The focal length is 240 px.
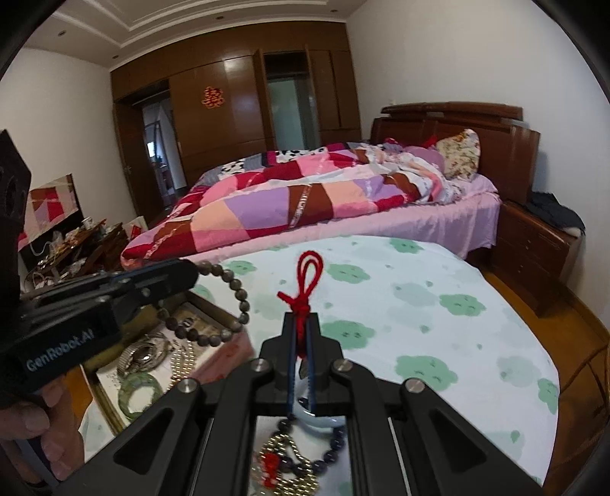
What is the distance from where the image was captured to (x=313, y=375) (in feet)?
0.249

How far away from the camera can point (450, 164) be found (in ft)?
3.734

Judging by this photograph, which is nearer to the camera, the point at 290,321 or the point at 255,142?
the point at 290,321

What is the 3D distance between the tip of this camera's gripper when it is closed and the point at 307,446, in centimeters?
13.1

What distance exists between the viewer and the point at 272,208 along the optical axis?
0.873 m

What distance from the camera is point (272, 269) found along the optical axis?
0.404 meters

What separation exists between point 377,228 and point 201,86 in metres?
3.059

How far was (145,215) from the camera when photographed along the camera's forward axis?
3.005 metres

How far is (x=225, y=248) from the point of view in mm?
835

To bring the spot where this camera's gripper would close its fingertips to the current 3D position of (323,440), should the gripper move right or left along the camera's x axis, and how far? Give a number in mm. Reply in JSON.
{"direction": "right", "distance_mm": 22}

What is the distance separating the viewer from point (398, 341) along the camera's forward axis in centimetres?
24.2

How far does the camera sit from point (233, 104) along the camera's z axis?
2.553 meters

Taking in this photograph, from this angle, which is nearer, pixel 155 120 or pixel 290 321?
pixel 290 321

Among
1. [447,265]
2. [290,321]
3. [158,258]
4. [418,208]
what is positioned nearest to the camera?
[290,321]

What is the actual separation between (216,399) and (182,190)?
16.465 ft

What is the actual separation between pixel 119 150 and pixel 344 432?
375.5 centimetres

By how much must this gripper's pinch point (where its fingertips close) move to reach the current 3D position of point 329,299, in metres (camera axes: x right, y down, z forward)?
(0.043, 0.018, 0.194)

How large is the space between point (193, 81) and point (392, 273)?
3426mm

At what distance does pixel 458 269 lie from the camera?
0.316 metres

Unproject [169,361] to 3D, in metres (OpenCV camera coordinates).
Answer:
(-0.163, 0.129, 0.246)

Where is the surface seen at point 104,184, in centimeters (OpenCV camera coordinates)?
(-234.3, -92.3, 200.0)

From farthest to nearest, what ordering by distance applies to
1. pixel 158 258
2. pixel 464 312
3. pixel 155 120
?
pixel 155 120 > pixel 158 258 > pixel 464 312

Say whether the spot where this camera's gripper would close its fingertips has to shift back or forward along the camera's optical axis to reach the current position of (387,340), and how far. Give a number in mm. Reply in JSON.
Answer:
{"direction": "forward", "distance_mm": 118}

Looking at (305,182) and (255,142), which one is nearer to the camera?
(305,182)

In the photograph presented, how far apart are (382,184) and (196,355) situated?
1.041 meters

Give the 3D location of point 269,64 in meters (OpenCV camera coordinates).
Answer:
(-0.428, -2.999, 2.630)

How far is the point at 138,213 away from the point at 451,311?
3.677m
